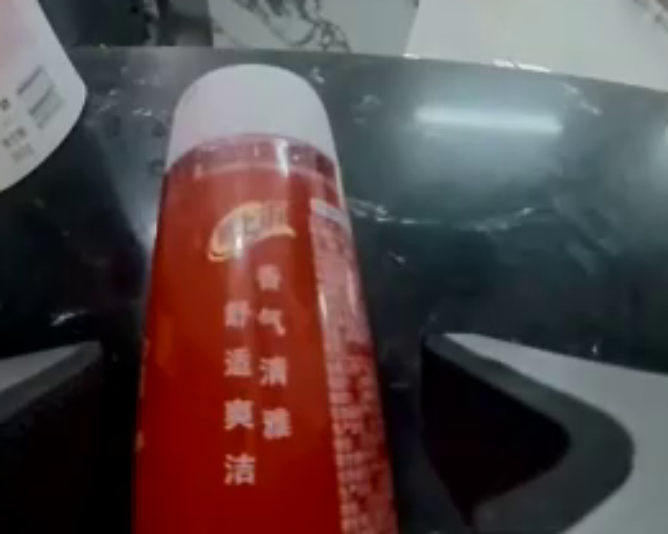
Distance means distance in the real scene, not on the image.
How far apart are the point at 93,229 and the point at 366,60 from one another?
0.170 m

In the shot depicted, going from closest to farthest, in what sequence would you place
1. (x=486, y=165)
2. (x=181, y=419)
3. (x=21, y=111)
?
1. (x=181, y=419)
2. (x=21, y=111)
3. (x=486, y=165)

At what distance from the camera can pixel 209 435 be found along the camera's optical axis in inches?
2.86

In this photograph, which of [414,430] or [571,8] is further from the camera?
[571,8]

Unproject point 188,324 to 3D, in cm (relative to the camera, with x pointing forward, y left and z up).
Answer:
(8.1, 3.1, -1.3)

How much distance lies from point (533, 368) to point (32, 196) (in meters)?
0.193

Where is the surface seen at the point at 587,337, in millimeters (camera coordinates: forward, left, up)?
(151, -102, -32)

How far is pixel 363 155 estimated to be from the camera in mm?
173

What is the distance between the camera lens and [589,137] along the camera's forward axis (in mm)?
197

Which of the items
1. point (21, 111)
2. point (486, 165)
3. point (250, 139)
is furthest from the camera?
point (486, 165)

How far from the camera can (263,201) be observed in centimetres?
9.2

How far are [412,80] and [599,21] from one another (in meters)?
2.625

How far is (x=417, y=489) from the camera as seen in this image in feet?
0.407

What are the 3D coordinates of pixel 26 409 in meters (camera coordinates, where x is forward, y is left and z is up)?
(0.064, 0.059, -0.032)

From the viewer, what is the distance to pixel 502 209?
17.0cm

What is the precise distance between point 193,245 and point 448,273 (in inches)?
4.06

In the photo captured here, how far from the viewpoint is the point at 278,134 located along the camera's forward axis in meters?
0.102

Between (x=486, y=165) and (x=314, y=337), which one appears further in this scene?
(x=486, y=165)

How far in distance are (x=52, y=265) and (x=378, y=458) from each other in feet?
0.440

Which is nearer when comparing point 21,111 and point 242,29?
point 21,111

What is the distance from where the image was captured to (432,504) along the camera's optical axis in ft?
0.404

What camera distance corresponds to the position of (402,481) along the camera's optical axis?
0.409ft

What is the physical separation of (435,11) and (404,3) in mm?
1307
